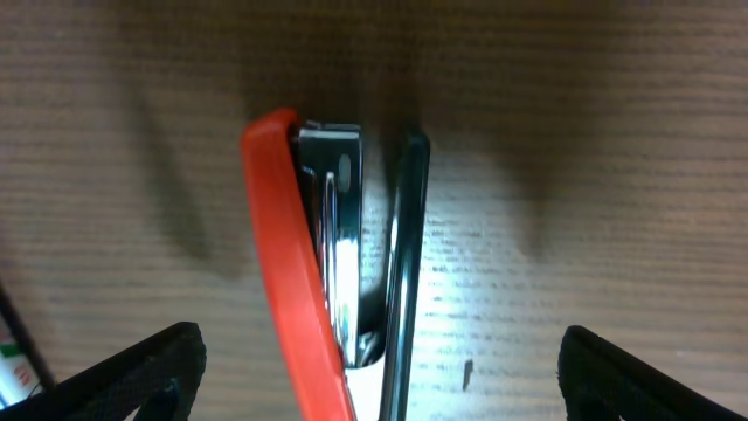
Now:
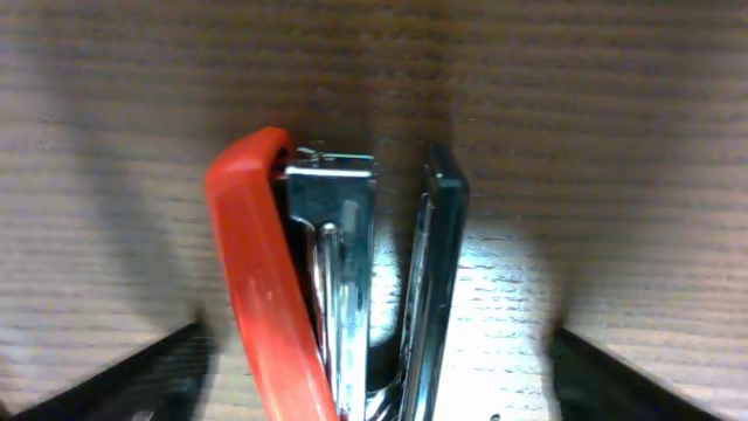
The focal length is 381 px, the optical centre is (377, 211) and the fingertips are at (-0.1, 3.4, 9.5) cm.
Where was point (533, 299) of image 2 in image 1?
[492, 251]
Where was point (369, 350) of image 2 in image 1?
[360, 301]
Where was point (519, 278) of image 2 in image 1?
[480, 233]
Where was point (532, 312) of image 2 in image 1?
[492, 263]
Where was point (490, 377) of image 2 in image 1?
[462, 324]
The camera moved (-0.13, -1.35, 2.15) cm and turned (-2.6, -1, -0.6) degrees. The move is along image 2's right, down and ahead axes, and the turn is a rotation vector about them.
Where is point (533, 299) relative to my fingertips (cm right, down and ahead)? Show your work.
Same point in image 1: (492, 251)
Lens distortion: small
Corrected for the turn = (492, 251) rotated by (2.6, 1, 0.6) degrees = (499, 235)
Shift in y = 235 - 299 = -64 px
Pixels from centre = 235 - 211 = 24 px
Depth = (focal length * move down - pixels from centre * move ahead) / shift = (381 * (-1.35) - 24 * 2.15) / (-64) = (-514.35 - 51.6) / (-64) = -565.95 / (-64) = 8.8 cm
Right of the camera = (x - centre x) * depth / focal length = (533 - 377) * 8.8 / 381 = 3.6 cm
Down from the camera = (y - centre y) * depth / focal length = (299 - 211) * 8.8 / 381 = 2.0 cm
From the fingertips = (right, down, depth) - fingertips = (3.6, 2.0, 8.8) - (-0.1, 3.4, 9.5) = (3.7, -1.4, -0.7) cm
Between the fingers? maybe
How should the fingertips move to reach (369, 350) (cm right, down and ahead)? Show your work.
Same point in image 1: (360, 301)
Lens distortion: small
Corrected for the turn = (360, 301) rotated by (2.6, 1, 0.6) degrees = (366, 283)
Shift in y = 283 - 350 = -67 px
Pixels from centre = 283 - 211 = 72 px
Depth = (focal length * move down - pixels from centre * move ahead) / shift = (381 * (-1.35) - 72 * 2.15) / (-67) = (-514.35 - 154.8) / (-67) = -669.15 / (-67) = 10.0 cm
Right of the camera = (x - centre x) * depth / focal length = (369 - 377) * 10.0 / 381 = -0.2 cm
Down from the camera = (y - centre y) * depth / focal length = (350 - 211) * 10.0 / 381 = 3.6 cm
From the fingertips = (right, down, depth) - fingertips = (-0.2, 3.6, 10.0) - (-0.1, 3.4, 9.5) = (-0.1, 0.2, 0.5) cm
Between the fingers? yes
